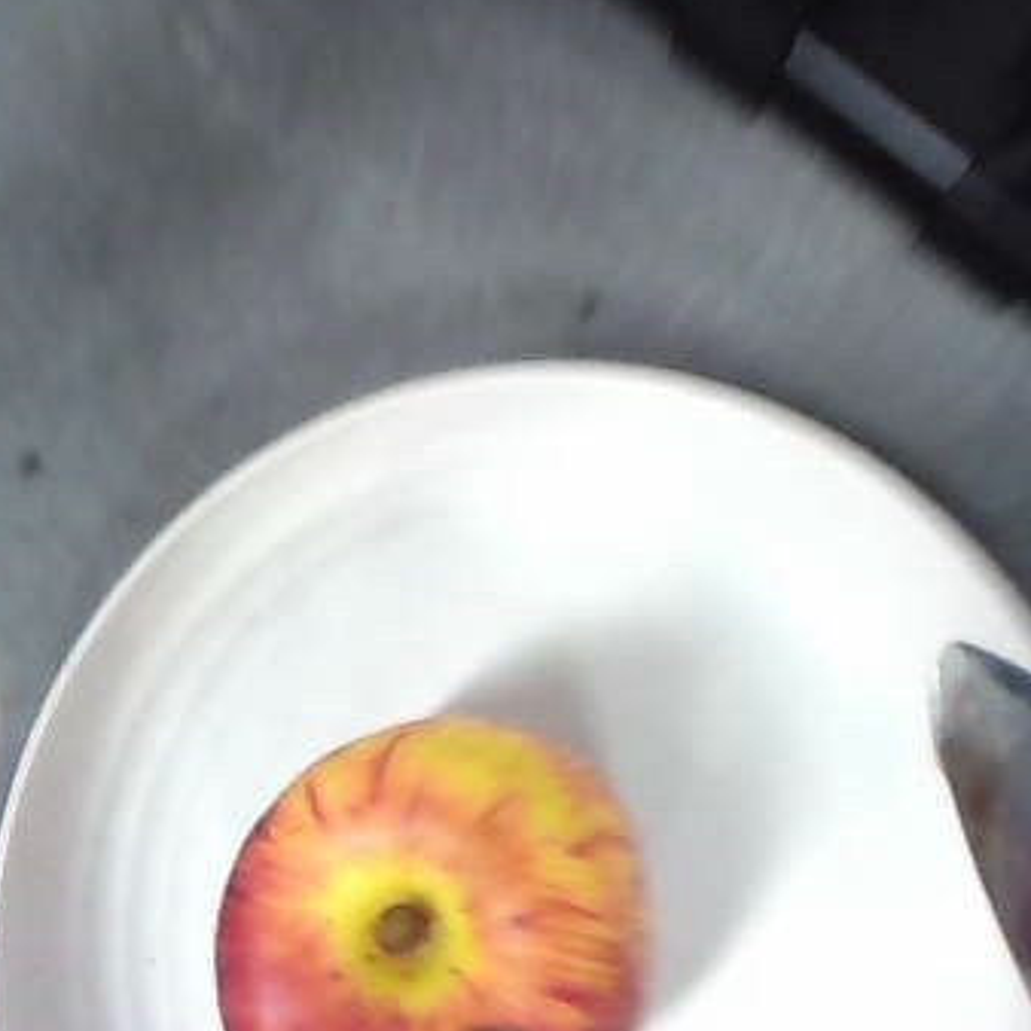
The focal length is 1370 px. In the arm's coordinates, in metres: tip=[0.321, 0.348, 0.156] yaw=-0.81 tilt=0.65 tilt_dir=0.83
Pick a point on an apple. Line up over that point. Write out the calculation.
Apple: at (425, 925)
Going straight down, the gripper lands at: (492, 726)
Gap right in the picture: about -0.010 m
Gap up in the picture: about -0.028 m
Picture right, in the arm's axes = (cos(yaw), sin(yaw)) = (cos(-0.81), sin(-0.81)) = (0.689, -0.724)
Picture up, in the arm's axes = (-sin(yaw), cos(yaw)) = (0.724, 0.689)
Move = gap right * picture right + gap up * picture up = -0.010 * (0.689, -0.724) + (-0.028) * (0.724, 0.689) = (-0.027, -0.012) m
Target = tip + move = (0.321, 0.348) + (-0.027, -0.012) = (0.294, 0.336) m
Distance to move = sqrt((-0.027)^2 + (-0.012)^2) = 0.030 m
Lined up before the move (within 0.02 m)? 0.030 >= 0.02, so no
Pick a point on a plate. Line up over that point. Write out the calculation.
Plate: at (693, 574)
Going straight down, the gripper lands at: (492, 726)
Gap right in the picture: about 0.037 m
Gap up in the picture: about 0.031 m
Picture right, in the arm's axes = (cos(yaw), sin(yaw)) = (cos(-0.81), sin(-0.81)) = (0.689, -0.724)
Picture up, in the arm's axes = (-sin(yaw), cos(yaw)) = (0.724, 0.689)
Move = gap right * picture right + gap up * picture up = 0.037 * (0.689, -0.724) + 0.031 * (0.724, 0.689) = (0.048, -0.005) m
Target = tip + move = (0.321, 0.348) + (0.048, -0.005) = (0.369, 0.343) m
Distance to move = sqrt(0.048^2 + (-0.005)^2) = 0.048 m
Lined up before the move (within 0.02 m)? 0.048 >= 0.02, so no
